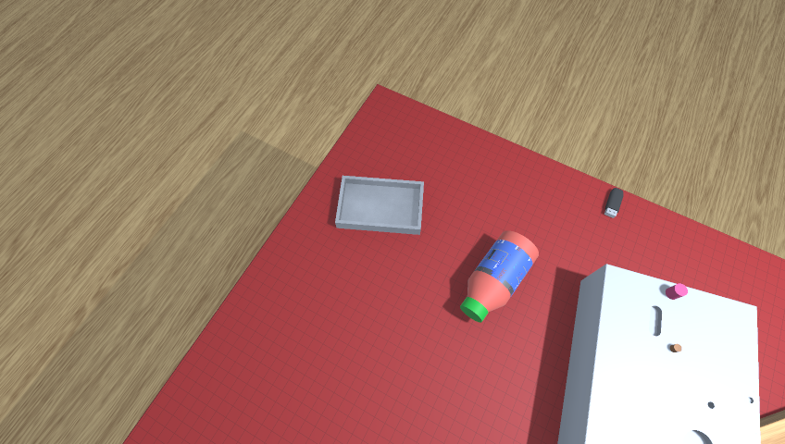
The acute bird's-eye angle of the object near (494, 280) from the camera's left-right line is 52°.
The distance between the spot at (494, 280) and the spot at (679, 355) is 19 cm.
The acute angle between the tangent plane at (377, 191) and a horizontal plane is 0°.
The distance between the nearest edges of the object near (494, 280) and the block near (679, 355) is 6 cm.
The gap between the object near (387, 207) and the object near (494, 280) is 8 cm.
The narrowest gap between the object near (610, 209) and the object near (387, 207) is 24 cm.
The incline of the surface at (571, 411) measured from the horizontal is 90°.
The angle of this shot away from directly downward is 24°.
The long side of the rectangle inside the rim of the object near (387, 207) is 10 cm.
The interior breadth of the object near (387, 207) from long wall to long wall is 6 cm.
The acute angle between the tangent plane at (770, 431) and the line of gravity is 90°.
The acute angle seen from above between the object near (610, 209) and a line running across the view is 64°.
